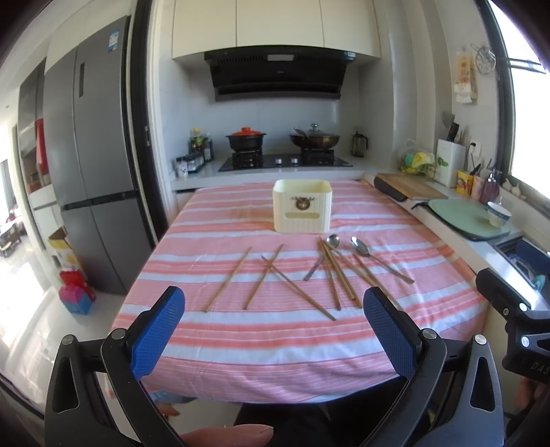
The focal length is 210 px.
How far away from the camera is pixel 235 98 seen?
4.069 ft

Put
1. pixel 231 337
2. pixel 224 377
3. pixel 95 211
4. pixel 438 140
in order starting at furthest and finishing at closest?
1. pixel 95 211
2. pixel 438 140
3. pixel 231 337
4. pixel 224 377

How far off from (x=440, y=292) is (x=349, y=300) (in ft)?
0.75

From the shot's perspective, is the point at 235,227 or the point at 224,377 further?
the point at 235,227

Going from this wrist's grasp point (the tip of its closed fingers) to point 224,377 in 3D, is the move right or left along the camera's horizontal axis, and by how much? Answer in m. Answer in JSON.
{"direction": "left", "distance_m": 0.073}

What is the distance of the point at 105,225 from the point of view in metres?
1.01

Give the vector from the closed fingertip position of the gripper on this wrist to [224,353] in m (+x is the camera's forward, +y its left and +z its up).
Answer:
(0.153, 0.076, -0.162)

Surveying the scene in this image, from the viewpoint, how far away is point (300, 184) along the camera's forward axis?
0.66 meters

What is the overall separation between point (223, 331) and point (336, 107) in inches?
63.30

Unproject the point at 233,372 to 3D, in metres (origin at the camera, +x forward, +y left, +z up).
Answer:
(0.260, 0.059, -0.216)

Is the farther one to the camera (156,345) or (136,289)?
(136,289)

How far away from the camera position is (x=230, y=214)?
2.407 feet

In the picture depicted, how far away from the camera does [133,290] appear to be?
0.40 meters

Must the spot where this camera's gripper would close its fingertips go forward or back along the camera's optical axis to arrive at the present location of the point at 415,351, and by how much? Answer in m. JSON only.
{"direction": "back", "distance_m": 0.075}

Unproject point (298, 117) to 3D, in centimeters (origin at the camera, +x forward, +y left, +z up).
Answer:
(140.3, -19.0, 81.2)

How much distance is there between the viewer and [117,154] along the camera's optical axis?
834 millimetres

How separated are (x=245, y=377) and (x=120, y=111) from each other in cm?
117.4

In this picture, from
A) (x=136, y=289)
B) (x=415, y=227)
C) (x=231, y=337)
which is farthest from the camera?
(x=415, y=227)

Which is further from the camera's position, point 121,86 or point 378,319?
point 121,86

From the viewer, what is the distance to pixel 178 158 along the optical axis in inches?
39.40

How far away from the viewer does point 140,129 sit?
2.549 feet

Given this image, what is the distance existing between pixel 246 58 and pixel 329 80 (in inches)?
22.50

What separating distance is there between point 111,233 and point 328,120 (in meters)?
1.70

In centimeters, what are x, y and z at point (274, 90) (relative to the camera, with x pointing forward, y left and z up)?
(123.1, -0.7, 93.0)

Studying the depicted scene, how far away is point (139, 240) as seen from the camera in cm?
107.3

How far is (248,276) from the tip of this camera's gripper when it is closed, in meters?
0.34

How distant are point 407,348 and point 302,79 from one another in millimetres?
1500
